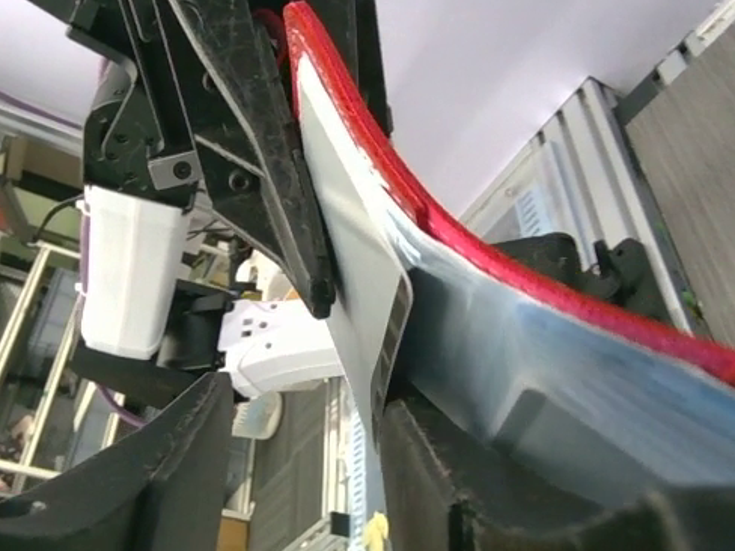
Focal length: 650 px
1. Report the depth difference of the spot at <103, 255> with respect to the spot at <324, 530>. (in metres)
-0.417
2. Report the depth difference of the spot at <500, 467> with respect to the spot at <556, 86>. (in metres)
-0.600
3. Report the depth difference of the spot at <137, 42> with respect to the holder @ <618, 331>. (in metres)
0.098
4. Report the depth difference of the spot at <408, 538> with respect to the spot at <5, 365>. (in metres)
-3.562
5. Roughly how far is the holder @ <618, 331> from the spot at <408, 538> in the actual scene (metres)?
0.043
